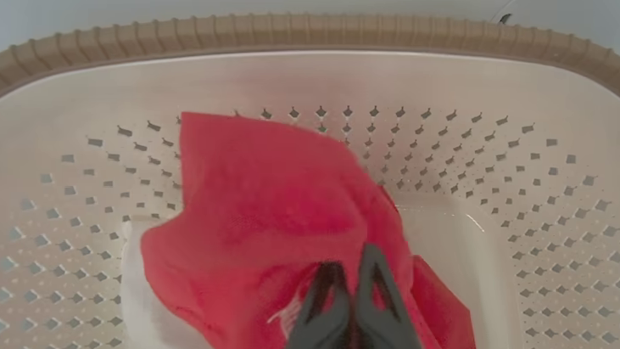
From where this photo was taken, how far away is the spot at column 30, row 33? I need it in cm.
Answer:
23.2 cm
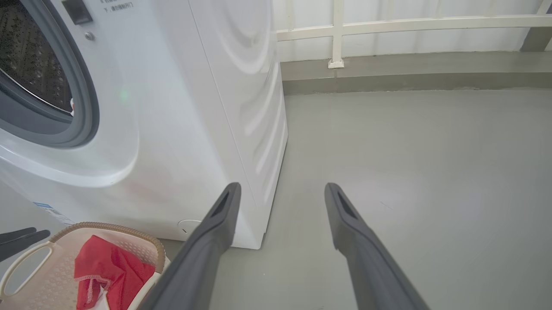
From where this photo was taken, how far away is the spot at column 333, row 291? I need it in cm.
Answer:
42.2 cm
